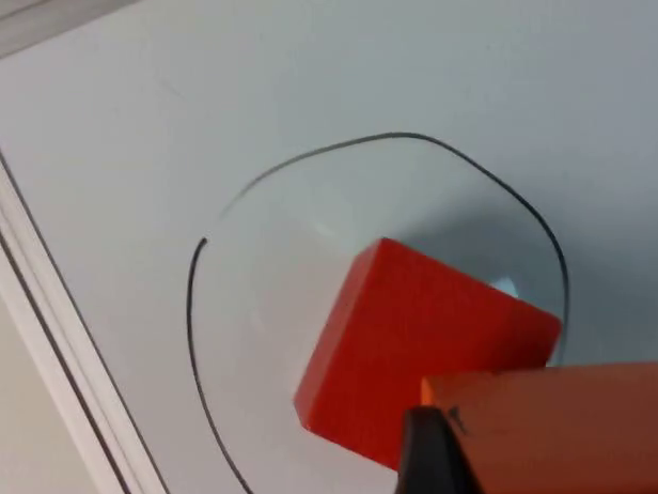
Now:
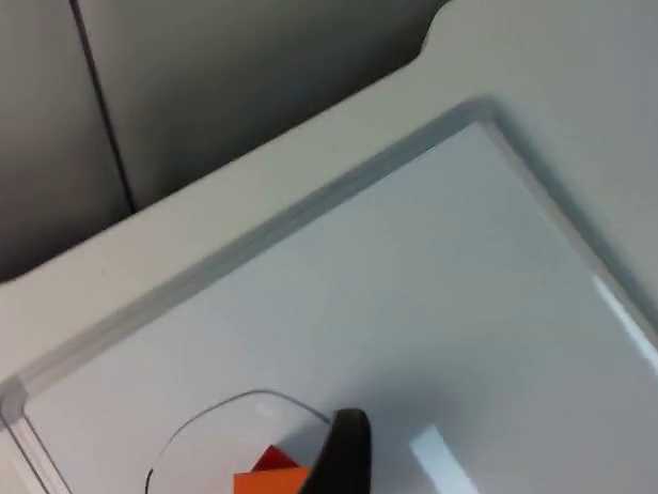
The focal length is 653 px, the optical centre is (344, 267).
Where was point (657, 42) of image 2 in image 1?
out of view
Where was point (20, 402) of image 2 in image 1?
out of view
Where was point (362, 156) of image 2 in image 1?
out of view
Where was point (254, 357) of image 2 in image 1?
[407, 74]
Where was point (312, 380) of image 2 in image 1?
[504, 134]
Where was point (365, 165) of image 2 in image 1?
out of view
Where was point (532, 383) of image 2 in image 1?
out of view
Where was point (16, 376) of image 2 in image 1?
out of view
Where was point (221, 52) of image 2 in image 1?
out of view
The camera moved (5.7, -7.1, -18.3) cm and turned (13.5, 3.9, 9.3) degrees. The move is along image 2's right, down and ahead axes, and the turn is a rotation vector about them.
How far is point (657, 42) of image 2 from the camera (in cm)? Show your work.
In image 1: out of view, so can't triangulate
Estimated depth ~ 55.3 cm
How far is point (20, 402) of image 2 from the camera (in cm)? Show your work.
In image 1: out of view, so can't triangulate
Estimated depth ~ 39.0 cm
